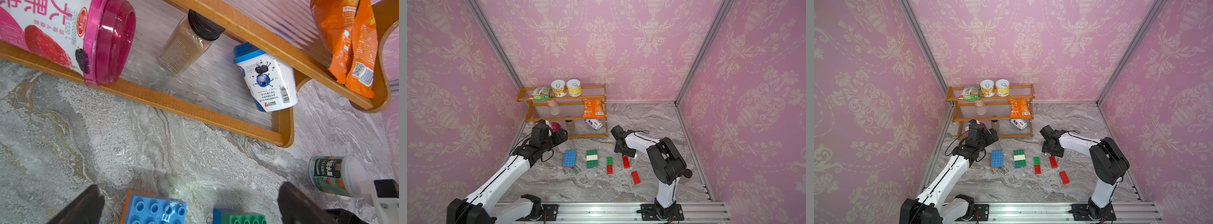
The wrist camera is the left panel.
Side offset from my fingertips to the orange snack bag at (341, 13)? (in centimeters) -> right 15.3 centimetres
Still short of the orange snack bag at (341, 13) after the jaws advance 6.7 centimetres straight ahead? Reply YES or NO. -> YES
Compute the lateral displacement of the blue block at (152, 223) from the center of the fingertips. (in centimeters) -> left 4.0 centimetres
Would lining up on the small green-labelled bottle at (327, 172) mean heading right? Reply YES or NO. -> YES
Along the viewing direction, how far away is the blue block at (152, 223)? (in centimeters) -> 19.1 centimetres
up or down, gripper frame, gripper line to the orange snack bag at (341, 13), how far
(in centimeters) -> up 6.8 centimetres
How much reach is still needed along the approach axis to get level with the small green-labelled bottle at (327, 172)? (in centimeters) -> 18.3 centimetres
